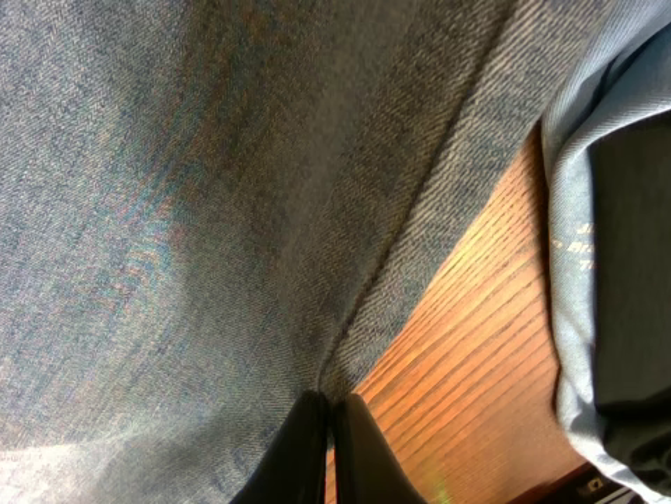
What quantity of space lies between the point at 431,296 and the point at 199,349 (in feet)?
0.32

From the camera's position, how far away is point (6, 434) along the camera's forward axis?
19.9 centimetres

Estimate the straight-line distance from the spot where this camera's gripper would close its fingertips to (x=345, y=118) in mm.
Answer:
82

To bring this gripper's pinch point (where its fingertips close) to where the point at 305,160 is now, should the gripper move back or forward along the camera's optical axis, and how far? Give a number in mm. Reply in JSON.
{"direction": "forward", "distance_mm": 46}

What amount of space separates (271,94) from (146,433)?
0.17m

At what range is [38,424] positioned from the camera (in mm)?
198

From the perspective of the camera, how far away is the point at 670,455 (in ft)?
0.78

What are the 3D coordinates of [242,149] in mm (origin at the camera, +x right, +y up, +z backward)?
(-29, 32, -142)

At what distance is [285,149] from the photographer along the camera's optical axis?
14.0cm

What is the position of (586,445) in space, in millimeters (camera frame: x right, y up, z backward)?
(144, -111, -260)

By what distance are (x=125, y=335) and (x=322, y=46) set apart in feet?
0.43

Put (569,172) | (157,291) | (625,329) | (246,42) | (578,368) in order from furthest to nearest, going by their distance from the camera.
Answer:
1. (578,368)
2. (625,329)
3. (157,291)
4. (569,172)
5. (246,42)

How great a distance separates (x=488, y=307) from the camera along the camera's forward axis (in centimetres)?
20.1

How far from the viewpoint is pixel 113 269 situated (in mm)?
162

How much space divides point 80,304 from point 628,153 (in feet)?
0.64

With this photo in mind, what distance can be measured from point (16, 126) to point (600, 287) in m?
0.21

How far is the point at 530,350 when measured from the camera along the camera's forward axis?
0.740 ft

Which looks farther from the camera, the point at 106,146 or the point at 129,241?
the point at 129,241

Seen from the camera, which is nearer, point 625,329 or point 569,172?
point 569,172

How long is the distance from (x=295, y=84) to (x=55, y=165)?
78 mm

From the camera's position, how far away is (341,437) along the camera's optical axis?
72 mm

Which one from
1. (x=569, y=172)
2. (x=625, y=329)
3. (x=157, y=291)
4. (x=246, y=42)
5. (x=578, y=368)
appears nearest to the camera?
(x=246, y=42)

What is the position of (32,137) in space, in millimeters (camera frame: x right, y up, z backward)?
(-89, 34, -131)

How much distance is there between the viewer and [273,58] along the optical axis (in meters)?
0.13

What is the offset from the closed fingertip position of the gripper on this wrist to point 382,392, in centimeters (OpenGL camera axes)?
(2.5, -3.6, -13.2)

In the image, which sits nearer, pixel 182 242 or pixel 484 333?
pixel 182 242

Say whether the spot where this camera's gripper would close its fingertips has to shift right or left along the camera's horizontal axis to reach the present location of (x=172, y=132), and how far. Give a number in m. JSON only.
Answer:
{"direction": "left", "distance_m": 0.048}
